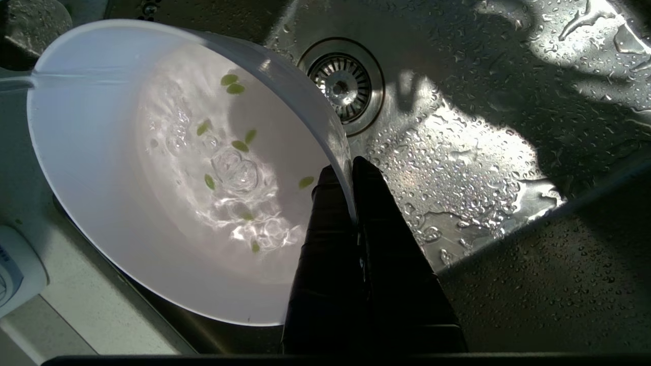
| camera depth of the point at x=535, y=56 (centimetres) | 31 |
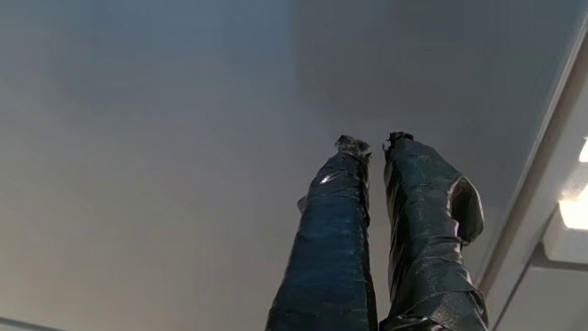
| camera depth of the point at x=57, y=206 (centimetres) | 28 |
